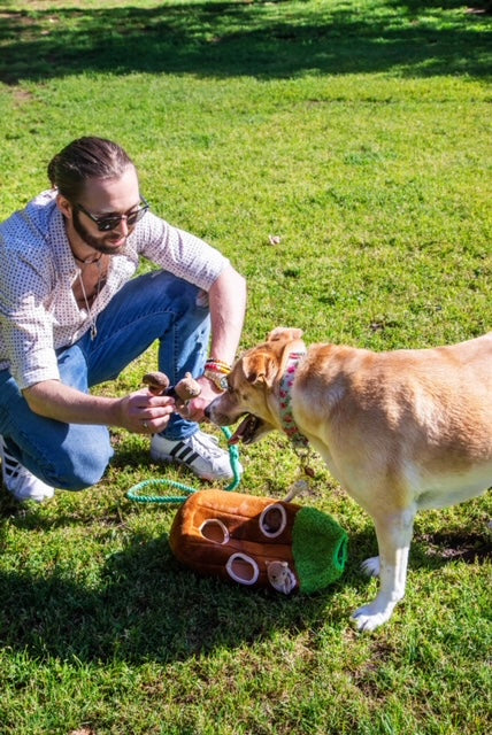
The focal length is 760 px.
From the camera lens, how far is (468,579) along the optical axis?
3.70 metres

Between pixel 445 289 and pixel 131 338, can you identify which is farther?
pixel 445 289

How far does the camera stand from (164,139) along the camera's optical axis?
11336 millimetres

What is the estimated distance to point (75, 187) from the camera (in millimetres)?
3529

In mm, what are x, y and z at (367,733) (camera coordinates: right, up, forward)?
(471, -1423, 2961)

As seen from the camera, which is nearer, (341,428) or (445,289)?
(341,428)

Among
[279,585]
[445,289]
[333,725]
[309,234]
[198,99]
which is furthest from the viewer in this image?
[198,99]

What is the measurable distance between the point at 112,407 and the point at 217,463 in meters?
1.29

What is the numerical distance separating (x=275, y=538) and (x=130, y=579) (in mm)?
758

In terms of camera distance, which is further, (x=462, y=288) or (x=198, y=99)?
(x=198, y=99)

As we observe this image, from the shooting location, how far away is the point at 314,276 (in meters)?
6.84

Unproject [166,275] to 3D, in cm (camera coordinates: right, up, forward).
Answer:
(-47, 55, 451)

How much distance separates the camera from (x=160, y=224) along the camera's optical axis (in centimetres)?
429

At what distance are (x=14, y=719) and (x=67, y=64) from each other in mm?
16126

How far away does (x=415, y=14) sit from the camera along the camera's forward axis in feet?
66.0

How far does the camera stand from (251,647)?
341 cm

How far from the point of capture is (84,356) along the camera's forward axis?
4.29m

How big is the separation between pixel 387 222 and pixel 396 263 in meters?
1.07

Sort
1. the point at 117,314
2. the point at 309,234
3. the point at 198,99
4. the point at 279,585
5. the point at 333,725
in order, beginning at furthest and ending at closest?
the point at 198,99
the point at 309,234
the point at 117,314
the point at 279,585
the point at 333,725

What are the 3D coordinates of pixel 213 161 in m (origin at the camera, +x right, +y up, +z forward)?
(-0.44, 2.76, 10.18)

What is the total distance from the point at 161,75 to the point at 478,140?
774 centimetres

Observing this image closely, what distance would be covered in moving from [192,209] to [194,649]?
5.95 m

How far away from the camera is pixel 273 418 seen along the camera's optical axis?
12.3ft
